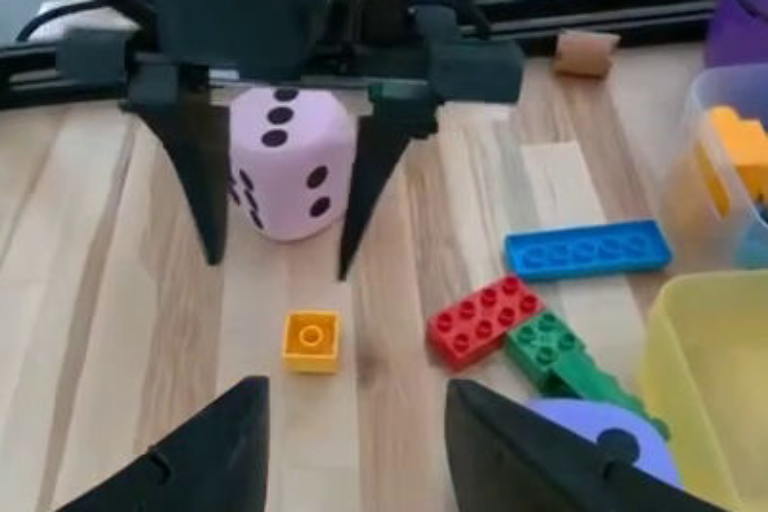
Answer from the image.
On the horizontal axis of the image, the gripper is positioned relative to the blue block near (583, 252) on the left.
Considering only the image's vertical axis, the way the red block near (468, 328) lies from the pink die is down.
Side of the pink die the gripper is on (as seen in the image): right
